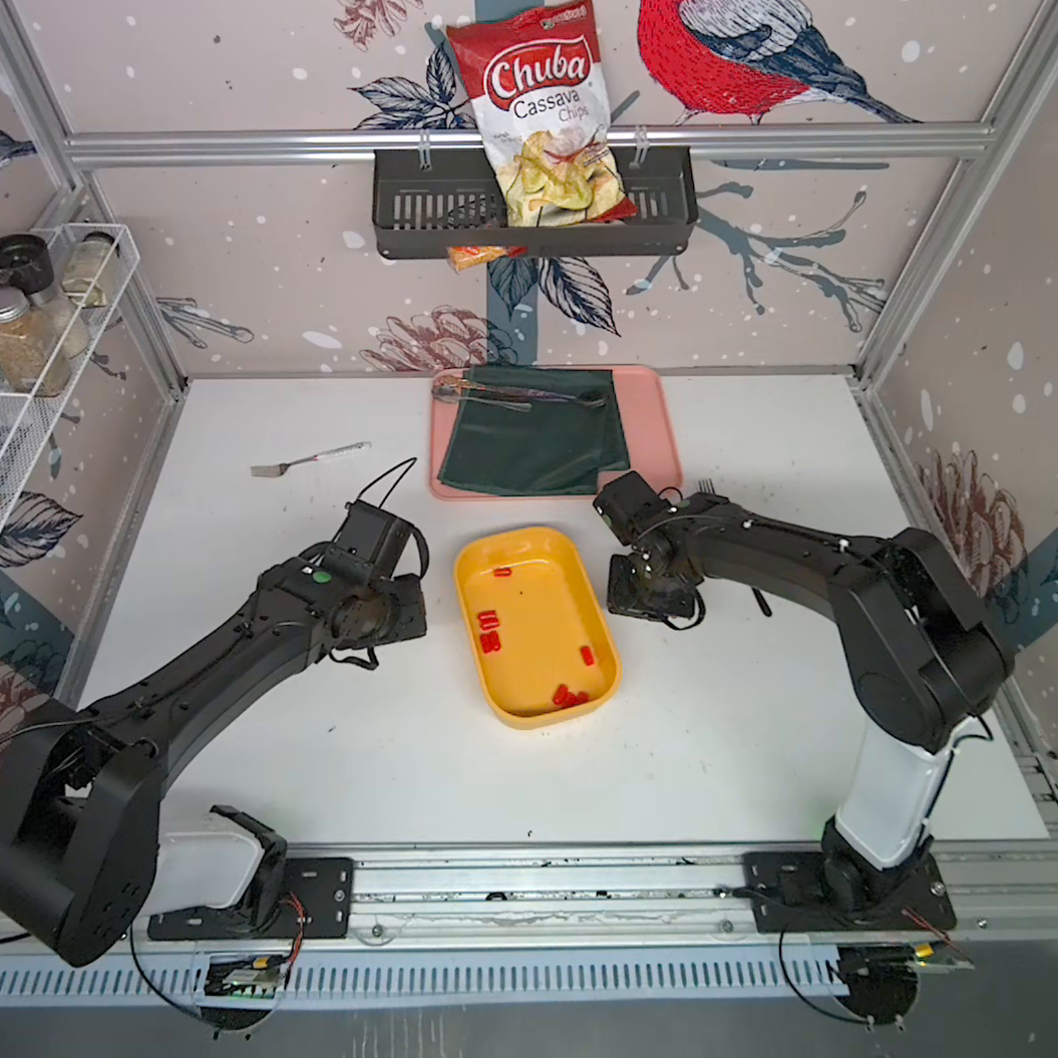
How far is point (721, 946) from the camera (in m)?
0.726
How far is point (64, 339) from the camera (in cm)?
78.3
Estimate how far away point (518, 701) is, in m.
0.874
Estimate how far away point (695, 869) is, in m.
0.779
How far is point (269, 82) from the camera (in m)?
0.916
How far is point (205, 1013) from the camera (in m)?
0.692
